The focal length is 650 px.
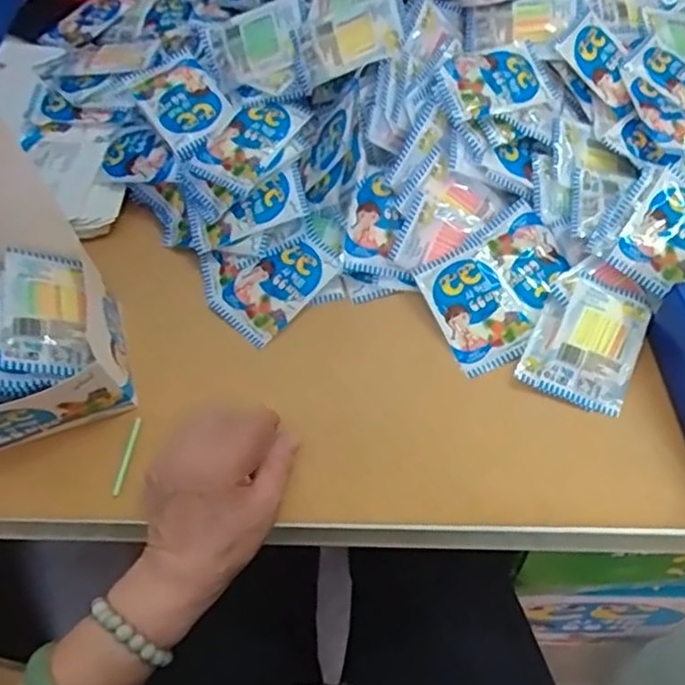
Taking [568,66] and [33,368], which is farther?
[568,66]

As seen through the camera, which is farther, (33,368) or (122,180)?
(122,180)

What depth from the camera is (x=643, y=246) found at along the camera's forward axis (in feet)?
1.61

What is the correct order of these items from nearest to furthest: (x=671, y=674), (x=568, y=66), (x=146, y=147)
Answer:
(x=568, y=66) → (x=146, y=147) → (x=671, y=674)

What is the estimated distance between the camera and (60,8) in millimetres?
788

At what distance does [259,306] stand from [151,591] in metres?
0.23

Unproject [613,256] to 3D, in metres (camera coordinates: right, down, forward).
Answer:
(0.218, -0.069, 0.498)

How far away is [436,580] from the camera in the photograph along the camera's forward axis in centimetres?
55.2

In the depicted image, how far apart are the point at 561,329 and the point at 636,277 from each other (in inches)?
2.98

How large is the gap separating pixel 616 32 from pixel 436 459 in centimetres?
43.1

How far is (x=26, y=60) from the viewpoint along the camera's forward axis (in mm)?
739

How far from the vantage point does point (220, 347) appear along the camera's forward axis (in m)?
0.55

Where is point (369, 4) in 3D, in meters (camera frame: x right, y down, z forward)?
(0.026, -0.291, 0.567)

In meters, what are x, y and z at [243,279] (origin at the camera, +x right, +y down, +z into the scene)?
(-0.080, -0.053, 0.566)

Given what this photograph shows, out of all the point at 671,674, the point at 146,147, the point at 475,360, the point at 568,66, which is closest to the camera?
the point at 475,360

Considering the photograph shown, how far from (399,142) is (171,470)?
1.072ft

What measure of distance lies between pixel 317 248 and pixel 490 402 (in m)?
0.20

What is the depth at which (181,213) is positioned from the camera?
1.984 ft

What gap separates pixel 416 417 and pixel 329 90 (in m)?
0.31

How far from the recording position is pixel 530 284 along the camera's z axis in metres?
0.52

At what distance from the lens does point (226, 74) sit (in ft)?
2.04

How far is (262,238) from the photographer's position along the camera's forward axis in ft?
1.87

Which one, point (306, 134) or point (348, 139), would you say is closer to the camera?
point (348, 139)
